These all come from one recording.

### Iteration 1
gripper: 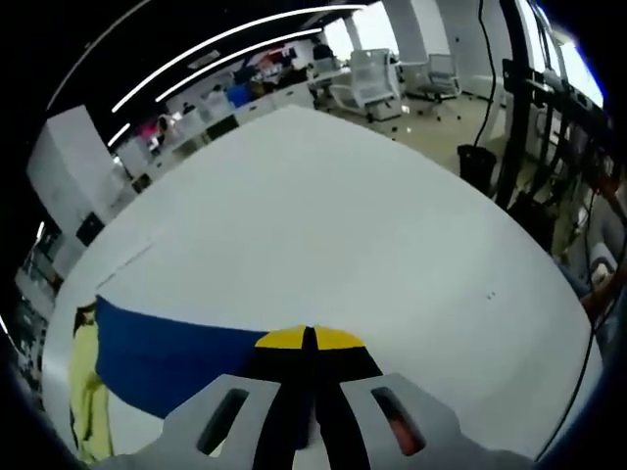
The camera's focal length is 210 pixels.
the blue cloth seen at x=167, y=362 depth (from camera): 0.13 m

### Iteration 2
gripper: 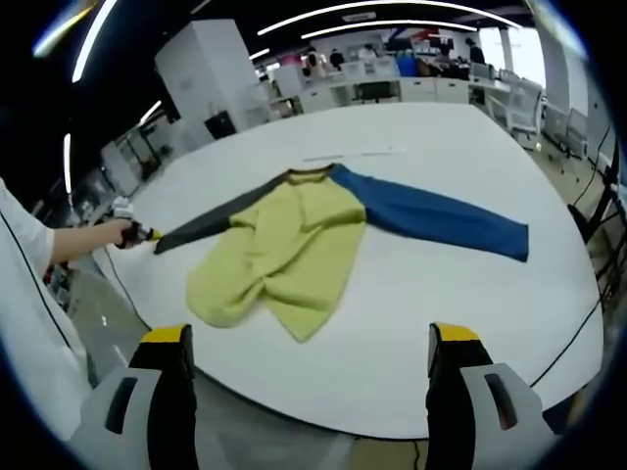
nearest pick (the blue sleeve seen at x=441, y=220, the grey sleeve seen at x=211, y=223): The blue sleeve

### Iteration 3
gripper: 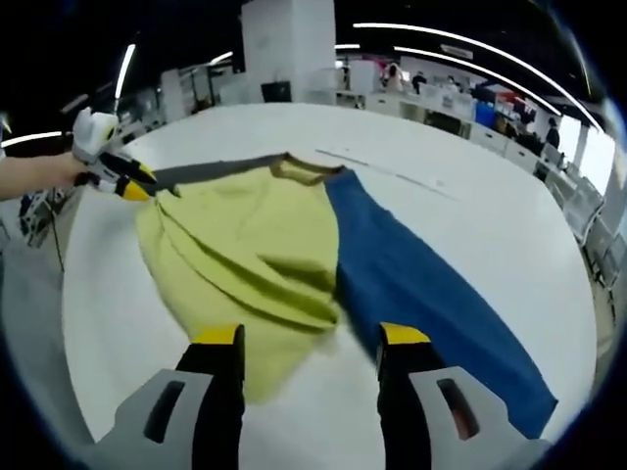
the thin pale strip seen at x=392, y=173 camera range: 0.33 m
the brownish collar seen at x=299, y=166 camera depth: 0.34 m
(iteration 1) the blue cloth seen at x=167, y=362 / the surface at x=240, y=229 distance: 0.18 m
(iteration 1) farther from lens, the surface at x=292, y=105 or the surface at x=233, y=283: The surface at x=292, y=105
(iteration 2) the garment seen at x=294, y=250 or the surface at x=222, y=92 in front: The garment seen at x=294, y=250
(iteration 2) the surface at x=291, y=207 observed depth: 0.44 m
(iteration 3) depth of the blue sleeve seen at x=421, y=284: 0.17 m
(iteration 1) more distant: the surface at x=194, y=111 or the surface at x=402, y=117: The surface at x=402, y=117
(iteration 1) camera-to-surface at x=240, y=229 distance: 0.24 m
